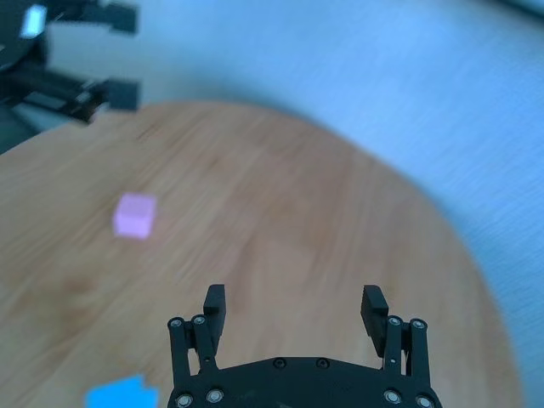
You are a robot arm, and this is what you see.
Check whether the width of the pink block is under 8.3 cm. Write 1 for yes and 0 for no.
1
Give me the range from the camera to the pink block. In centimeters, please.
about 32.3 cm
